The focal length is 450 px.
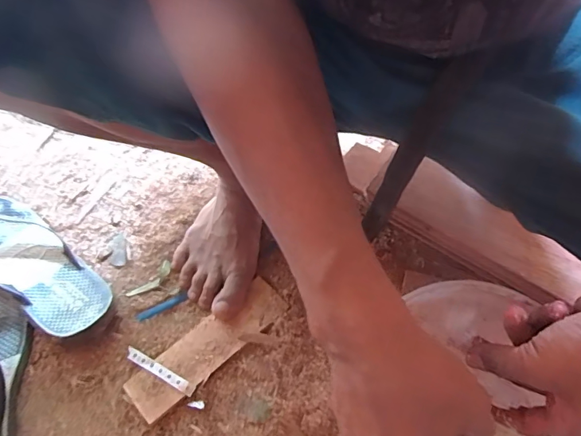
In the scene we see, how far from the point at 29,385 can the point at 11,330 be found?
0.065 meters

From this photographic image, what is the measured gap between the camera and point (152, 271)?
1.849 feet

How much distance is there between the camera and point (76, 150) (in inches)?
26.06

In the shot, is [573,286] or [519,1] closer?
[519,1]

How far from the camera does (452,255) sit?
0.552 meters

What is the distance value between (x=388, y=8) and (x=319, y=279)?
170mm

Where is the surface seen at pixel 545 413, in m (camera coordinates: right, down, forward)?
(0.181, 0.139, 0.313)

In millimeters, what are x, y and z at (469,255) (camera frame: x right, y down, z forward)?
(221, 47, 548)

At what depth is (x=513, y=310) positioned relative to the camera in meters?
0.305

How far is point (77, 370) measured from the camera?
19.37 inches

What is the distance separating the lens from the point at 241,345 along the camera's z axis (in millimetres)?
511

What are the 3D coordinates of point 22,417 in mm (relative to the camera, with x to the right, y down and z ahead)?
(-275, 205, 464)

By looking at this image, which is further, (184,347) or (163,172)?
(163,172)

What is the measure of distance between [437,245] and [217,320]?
0.935 feet

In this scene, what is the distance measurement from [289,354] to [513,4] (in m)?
0.397

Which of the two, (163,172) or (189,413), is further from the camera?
(163,172)

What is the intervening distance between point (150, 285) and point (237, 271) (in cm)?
11.2

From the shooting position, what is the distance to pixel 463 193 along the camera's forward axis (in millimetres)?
569

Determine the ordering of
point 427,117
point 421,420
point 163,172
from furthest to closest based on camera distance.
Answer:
point 163,172
point 427,117
point 421,420

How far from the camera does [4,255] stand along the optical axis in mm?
546

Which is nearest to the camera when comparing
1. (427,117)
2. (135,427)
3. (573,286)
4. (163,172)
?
(427,117)

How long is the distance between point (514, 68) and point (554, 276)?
26.8cm

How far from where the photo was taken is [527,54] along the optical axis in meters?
0.382
